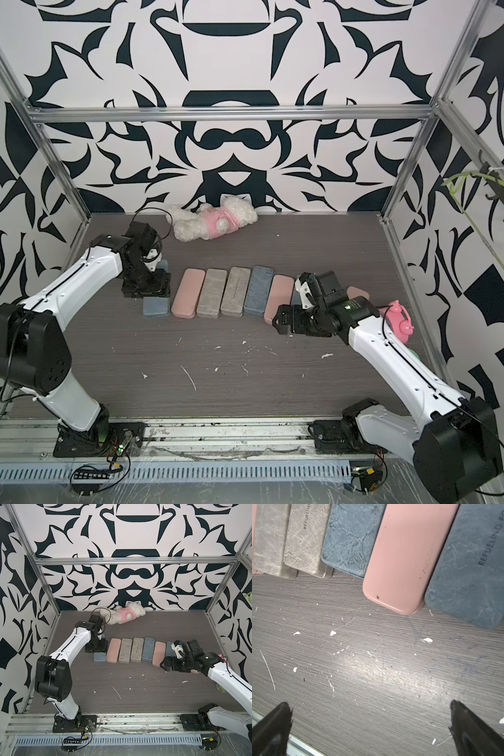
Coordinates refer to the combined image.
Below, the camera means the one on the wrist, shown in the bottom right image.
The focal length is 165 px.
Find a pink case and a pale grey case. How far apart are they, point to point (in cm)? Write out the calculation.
Pink case: at (412, 544), depth ≈ 16.5 cm
Pale grey case: at (306, 523), depth ≈ 21.7 cm
Offset in the image plane ≈ 13.6 cm
Depth offset = 21.7 - 16.5 = 5.2 cm
Straight-line distance = √(offset in the image plane² + depth offset²) = √(13.6² + 5.2²) = 14.6 cm
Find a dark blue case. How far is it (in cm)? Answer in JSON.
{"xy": [488, 544], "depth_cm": 13.6}
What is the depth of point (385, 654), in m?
0.218
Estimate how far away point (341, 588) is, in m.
0.242
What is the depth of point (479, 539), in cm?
13.9
